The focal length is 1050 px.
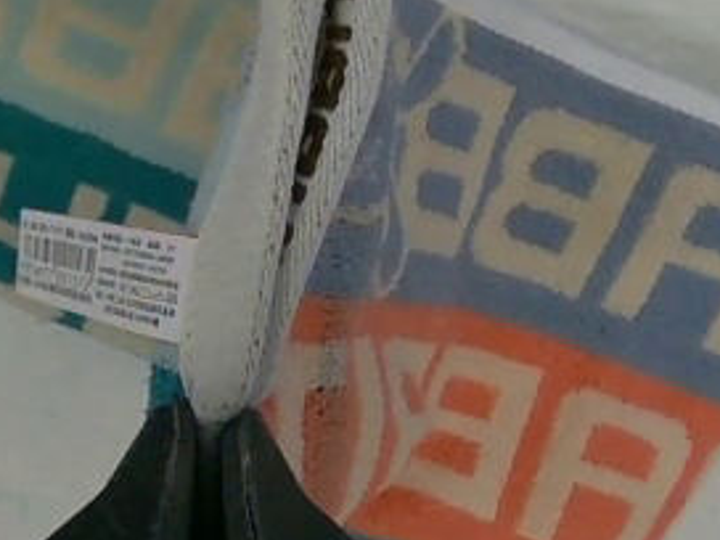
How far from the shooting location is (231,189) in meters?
0.136

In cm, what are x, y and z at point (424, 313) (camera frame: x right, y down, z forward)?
(1.5, 1.1, 26.0)

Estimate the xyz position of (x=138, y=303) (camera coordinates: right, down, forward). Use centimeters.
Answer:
(-3.1, 0.5, 14.5)

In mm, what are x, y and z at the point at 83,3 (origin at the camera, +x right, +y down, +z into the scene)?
(-73, -70, 269)

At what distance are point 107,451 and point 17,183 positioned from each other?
85 millimetres

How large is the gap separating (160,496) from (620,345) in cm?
19.1

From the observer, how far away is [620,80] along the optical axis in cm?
25.7

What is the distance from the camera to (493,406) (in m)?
0.272

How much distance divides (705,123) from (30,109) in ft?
0.561

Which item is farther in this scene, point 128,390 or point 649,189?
point 128,390

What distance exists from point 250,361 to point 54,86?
164mm

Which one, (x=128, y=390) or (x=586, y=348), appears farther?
(x=128, y=390)

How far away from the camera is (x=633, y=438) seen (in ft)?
0.925

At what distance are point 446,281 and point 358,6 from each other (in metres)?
0.136

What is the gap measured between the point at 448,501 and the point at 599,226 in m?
0.080

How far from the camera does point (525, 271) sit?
26.5cm

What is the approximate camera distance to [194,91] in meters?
0.276

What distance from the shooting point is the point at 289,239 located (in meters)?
0.138

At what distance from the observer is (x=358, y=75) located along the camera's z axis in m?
0.135

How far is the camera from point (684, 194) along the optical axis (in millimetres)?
265
